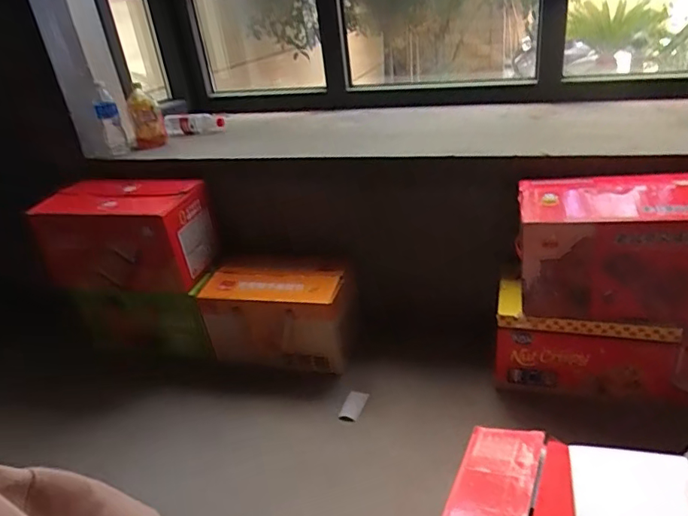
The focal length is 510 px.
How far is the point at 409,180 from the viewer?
1.443 metres

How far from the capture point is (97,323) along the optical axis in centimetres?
156.1

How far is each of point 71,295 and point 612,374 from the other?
4.924 ft

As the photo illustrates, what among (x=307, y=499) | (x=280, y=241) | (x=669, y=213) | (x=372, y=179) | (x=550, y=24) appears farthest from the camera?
(x=550, y=24)

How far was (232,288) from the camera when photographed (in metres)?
1.423

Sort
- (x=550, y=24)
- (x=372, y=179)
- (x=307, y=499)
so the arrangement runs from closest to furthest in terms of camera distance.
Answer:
(x=307, y=499), (x=372, y=179), (x=550, y=24)

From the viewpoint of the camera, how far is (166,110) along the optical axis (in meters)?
1.753

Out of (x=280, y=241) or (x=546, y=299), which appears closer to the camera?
(x=546, y=299)

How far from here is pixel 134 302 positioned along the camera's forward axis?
4.901ft

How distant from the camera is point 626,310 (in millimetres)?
1102

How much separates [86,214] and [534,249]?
1136 mm

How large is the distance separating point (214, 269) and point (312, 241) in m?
0.305

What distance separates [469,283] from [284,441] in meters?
0.702

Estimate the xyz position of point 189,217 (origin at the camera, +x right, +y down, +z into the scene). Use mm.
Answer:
(-409, -109, 1391)

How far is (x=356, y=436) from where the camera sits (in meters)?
1.240

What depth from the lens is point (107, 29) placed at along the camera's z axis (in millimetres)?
1564

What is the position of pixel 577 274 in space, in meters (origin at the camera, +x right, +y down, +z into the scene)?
(0.525, 0.037, 1.099)

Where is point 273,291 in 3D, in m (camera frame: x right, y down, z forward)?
(-0.189, 0.091, 1.401)

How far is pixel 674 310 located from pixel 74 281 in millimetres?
1572

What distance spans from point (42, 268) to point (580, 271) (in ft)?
4.748

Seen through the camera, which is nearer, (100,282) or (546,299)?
(546,299)

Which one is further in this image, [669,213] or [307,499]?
[307,499]

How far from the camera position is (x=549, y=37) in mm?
1805
